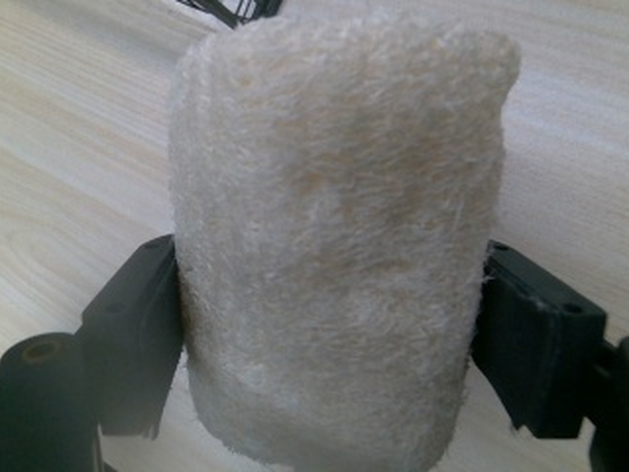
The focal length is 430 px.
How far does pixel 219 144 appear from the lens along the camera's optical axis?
6.2 centimetres

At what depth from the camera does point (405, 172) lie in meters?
0.062

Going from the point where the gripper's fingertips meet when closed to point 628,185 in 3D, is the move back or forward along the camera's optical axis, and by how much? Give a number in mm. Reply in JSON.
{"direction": "forward", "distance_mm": 18}

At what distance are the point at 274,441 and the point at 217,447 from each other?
10.8 centimetres

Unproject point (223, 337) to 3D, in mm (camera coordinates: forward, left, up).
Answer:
(75, 16, -18)

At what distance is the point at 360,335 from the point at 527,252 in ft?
0.301

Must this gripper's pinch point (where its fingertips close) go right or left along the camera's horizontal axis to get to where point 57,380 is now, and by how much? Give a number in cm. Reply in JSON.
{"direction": "left", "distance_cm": 3.5}

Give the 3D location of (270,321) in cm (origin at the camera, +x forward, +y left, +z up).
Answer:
(7.1, 0.7, -1.4)

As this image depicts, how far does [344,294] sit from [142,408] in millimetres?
39

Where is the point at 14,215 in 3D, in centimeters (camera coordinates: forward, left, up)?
(18.2, 13.5, 0.9)

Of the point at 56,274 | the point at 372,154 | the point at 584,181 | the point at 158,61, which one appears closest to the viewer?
the point at 372,154

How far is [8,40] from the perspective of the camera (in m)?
0.172

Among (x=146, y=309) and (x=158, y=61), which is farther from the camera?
(x=158, y=61)

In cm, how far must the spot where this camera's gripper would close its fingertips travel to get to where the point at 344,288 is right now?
4.5

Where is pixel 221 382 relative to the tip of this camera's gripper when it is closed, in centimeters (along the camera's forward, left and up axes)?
(-3.4, 1.8, -2.1)

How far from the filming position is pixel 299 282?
0.221ft

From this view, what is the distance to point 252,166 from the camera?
0.062 metres

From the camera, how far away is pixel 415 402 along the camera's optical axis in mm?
75

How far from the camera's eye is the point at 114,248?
0.564 feet

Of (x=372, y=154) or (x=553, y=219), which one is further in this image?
(x=553, y=219)

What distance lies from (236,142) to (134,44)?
0.130 metres

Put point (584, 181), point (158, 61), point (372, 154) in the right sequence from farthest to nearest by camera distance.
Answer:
point (158, 61) > point (584, 181) > point (372, 154)

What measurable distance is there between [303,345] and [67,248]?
0.150m

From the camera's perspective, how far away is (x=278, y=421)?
77 millimetres

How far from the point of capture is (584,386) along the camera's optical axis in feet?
0.238

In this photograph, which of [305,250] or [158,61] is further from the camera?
[158,61]

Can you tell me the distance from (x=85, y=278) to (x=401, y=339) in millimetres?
155
